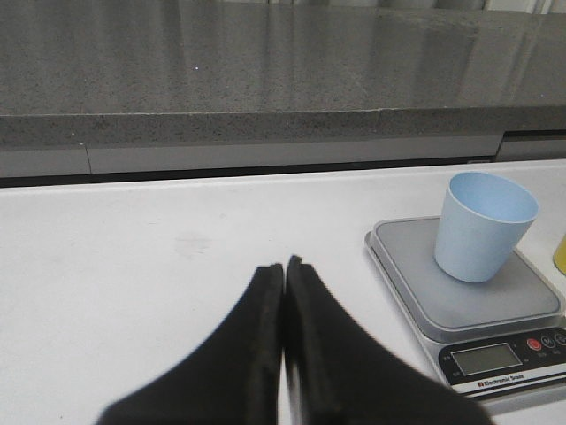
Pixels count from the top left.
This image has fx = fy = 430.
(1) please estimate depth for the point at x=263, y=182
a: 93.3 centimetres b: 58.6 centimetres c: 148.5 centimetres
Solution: b
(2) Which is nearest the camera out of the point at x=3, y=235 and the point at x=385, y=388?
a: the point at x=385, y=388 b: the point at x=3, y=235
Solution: a
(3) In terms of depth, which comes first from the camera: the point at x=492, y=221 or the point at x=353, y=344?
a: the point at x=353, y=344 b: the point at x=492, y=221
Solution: a
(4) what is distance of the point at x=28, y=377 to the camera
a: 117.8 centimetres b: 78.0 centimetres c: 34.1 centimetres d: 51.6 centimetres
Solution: c
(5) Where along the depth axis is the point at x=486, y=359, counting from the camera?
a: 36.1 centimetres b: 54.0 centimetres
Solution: a
